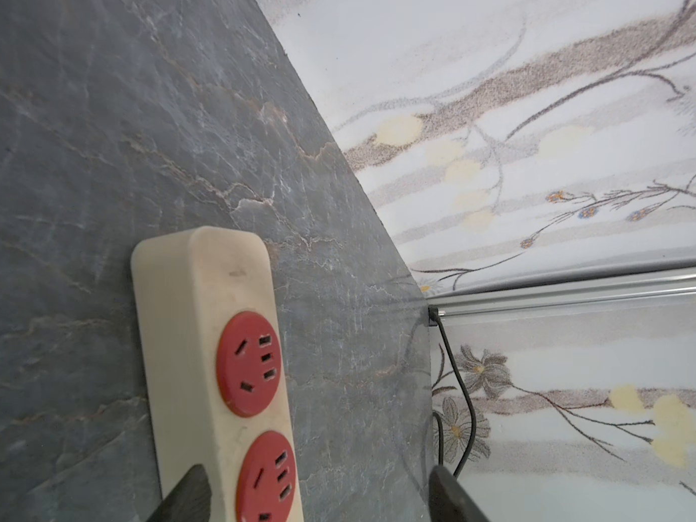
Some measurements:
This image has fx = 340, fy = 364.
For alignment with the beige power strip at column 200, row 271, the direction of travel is left.
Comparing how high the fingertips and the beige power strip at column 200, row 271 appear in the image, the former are lower.
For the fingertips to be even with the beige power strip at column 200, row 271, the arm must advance 4 cm.
